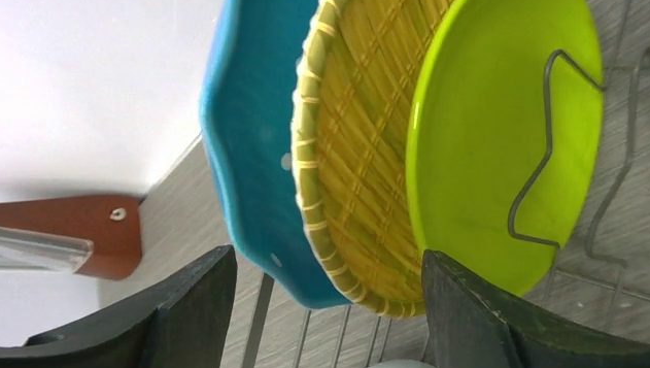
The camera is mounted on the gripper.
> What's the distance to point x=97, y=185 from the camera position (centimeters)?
approx. 62.8cm
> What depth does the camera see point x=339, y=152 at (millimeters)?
approx. 164mm
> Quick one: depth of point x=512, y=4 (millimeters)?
approx. 175mm
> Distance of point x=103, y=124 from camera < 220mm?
no
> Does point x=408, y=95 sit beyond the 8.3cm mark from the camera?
yes
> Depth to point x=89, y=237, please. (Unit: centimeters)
approx. 59.1cm
